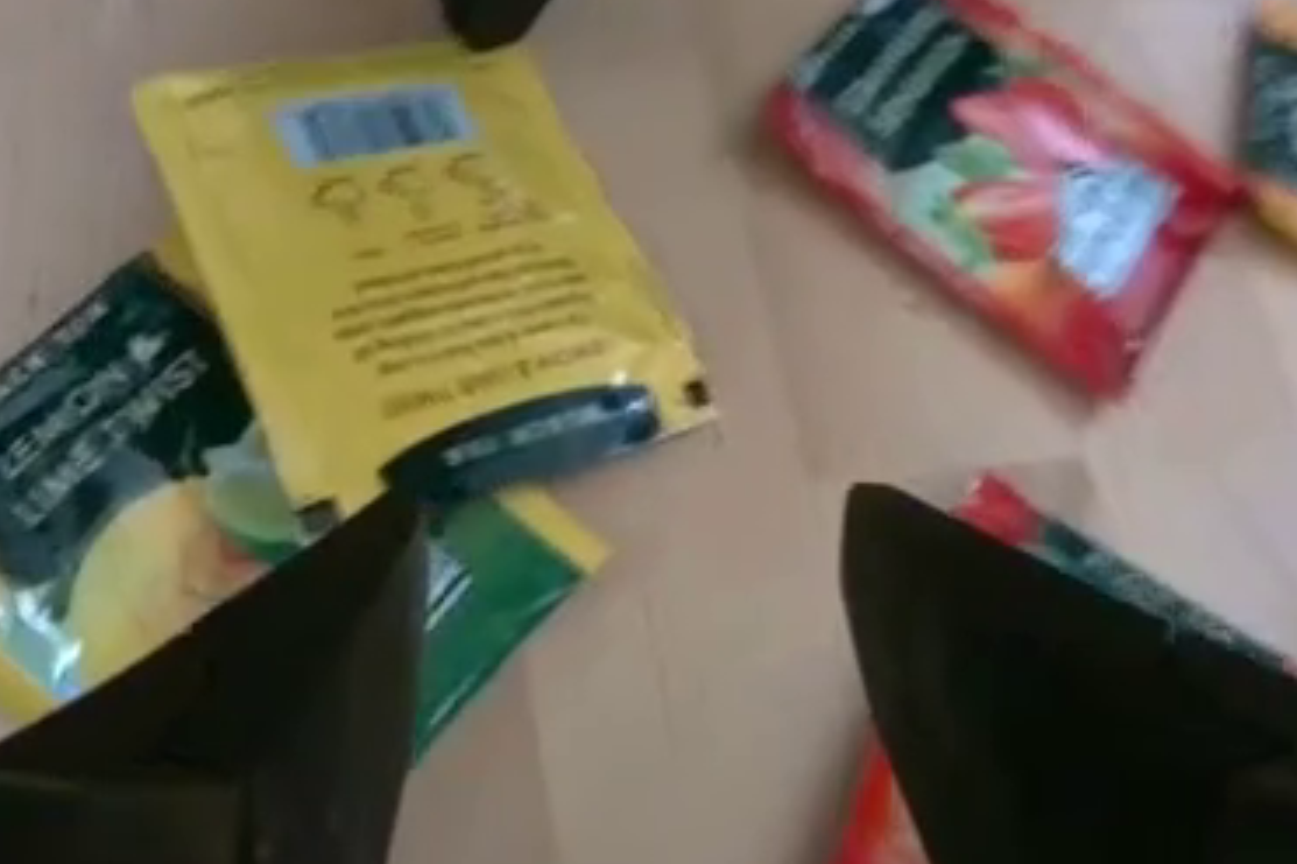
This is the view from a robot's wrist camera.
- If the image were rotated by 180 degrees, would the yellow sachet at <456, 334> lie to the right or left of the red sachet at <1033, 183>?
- right
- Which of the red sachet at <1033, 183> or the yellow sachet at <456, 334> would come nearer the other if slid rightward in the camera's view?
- the yellow sachet
